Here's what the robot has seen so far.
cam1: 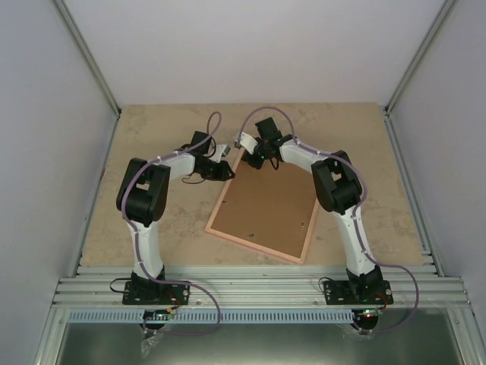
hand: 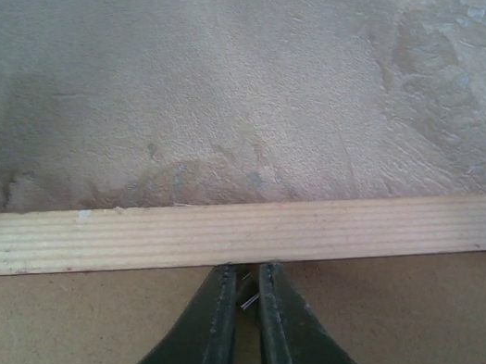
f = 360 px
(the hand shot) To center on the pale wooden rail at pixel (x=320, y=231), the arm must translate right.
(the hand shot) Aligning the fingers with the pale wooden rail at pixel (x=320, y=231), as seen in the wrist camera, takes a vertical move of 15 millimeters up.
